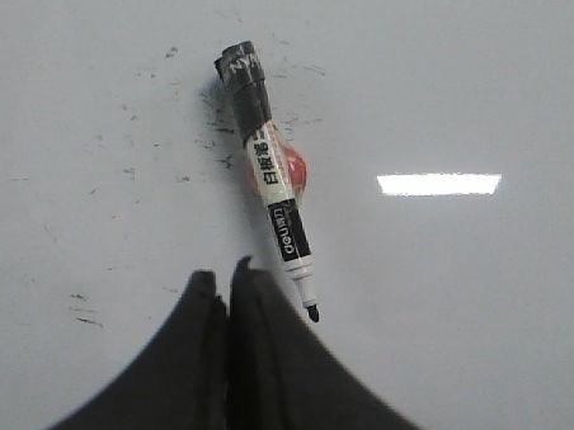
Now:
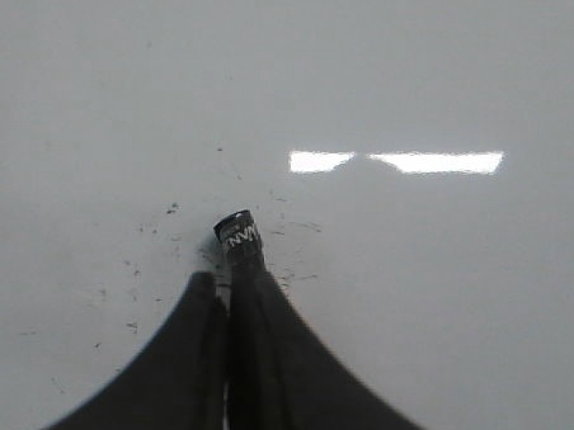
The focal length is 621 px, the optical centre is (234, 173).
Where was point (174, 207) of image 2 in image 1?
[173, 50]
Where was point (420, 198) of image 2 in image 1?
[428, 39]
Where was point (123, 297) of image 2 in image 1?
[120, 142]
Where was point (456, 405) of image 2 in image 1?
[470, 252]
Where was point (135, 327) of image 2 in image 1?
[132, 174]
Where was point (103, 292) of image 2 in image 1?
[99, 137]
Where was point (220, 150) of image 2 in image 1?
out of view
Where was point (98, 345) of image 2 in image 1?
[94, 192]
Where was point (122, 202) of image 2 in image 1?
[119, 46]
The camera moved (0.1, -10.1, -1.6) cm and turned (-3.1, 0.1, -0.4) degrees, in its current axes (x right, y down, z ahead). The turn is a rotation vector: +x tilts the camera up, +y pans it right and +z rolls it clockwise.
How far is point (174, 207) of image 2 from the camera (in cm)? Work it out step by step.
Same point in image 1: (173, 50)
Lens distortion: small
With the camera's turn undone = (173, 50) rotated by (3.1, -0.1, 0.4) degrees = (172, 14)
Parallax in y = 14 - 207 = -193 px
Pixels from centre = 14 - 173 = -159 px
Depth = (focal length × move down - pixels from centre × move ahead) / parallax = (621 × (-10.1) - (-159) × (-1.6)) / (-193) = (-6272.1 - 254.4) / (-193) = -6526.5 / (-193) = 33.8 cm
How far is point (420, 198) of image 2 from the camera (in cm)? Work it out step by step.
Same point in image 1: (428, 39)
Lens distortion: small
With the camera's turn undone = (428, 39) rotated by (3.1, -0.1, 0.4) degrees = (430, 5)
Parallax in y = 5 - 198 = -193 px
Pixels from centre = 5 - 173 = -168 px
Depth = (focal length × move down - pixels from centre × move ahead) / parallax = (621 × (-10.1) - (-168) × (-1.6)) / (-193) = (-6272.1 - 268.8) / (-193) = -6540.9 / (-193) = 33.9 cm
